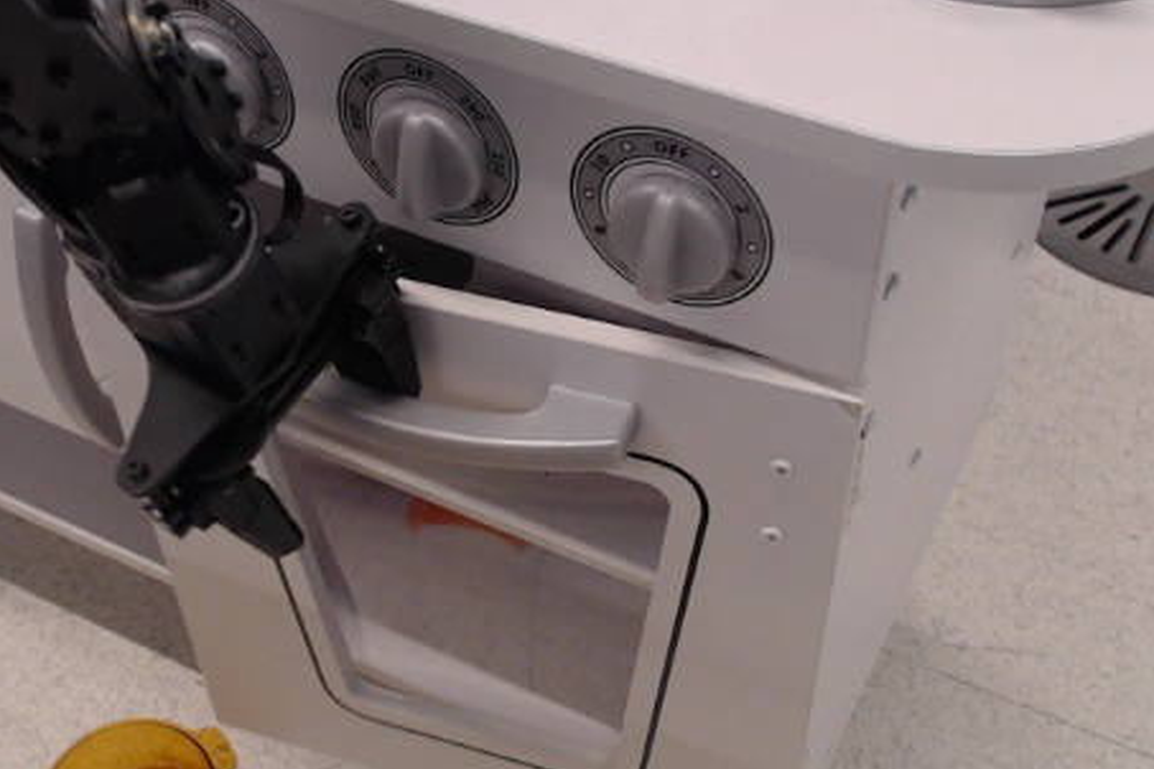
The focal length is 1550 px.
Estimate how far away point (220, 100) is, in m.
0.39
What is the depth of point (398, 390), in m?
0.48
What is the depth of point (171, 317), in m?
0.39
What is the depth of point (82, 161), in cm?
37.0
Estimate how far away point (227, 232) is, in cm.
38.7
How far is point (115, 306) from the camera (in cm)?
42.5
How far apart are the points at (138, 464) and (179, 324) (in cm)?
4.4
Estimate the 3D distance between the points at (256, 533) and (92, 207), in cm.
12.3
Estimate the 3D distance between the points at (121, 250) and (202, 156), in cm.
3.4
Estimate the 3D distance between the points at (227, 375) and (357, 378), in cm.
8.1
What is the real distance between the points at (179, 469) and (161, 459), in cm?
1.1
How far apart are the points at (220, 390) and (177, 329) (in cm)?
2.7
